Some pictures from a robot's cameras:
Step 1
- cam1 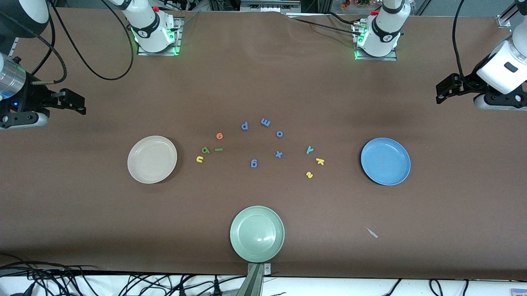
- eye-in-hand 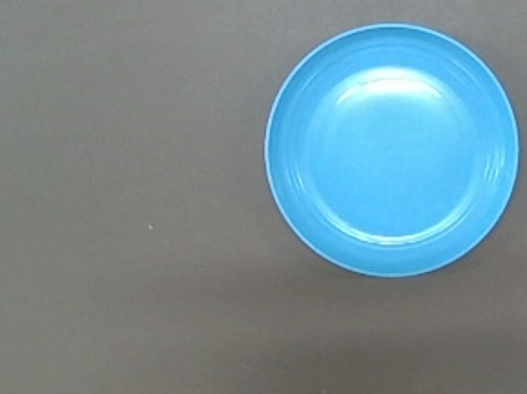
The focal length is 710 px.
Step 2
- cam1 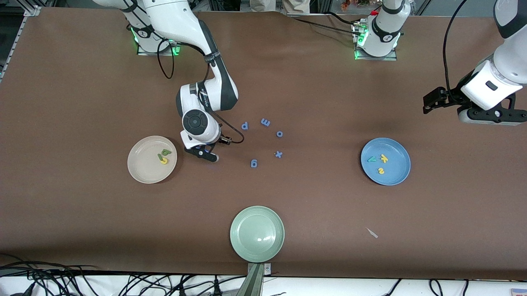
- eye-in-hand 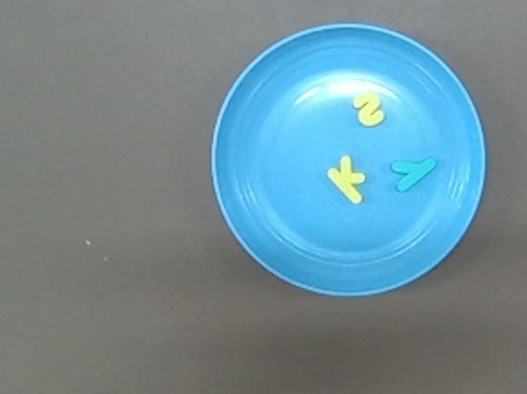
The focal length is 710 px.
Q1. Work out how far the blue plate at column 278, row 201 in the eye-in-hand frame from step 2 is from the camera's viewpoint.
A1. It's about 53.3 cm away.

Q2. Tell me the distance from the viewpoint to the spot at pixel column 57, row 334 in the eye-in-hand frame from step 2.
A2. The spot at pixel column 57, row 334 in the eye-in-hand frame from step 2 sits about 58.1 cm away.

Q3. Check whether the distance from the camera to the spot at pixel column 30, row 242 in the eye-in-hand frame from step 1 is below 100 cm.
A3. Yes.

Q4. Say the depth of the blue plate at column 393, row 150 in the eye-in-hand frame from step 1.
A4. It's roughly 55.9 cm from the lens.

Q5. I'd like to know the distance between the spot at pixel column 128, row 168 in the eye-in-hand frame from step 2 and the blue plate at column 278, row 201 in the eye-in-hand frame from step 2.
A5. Approximately 11.7 cm.

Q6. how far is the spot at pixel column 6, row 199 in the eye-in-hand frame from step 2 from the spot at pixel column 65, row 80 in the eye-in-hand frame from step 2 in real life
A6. Approximately 10.2 cm.

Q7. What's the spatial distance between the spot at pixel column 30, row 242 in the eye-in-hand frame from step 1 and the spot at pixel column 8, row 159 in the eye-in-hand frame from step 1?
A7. That's roughly 7.1 cm.

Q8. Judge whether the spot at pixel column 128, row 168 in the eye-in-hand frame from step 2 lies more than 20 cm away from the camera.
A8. Yes.

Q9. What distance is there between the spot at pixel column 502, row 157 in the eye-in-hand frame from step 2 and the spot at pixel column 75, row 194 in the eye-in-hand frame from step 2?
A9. Just about 32.5 cm.

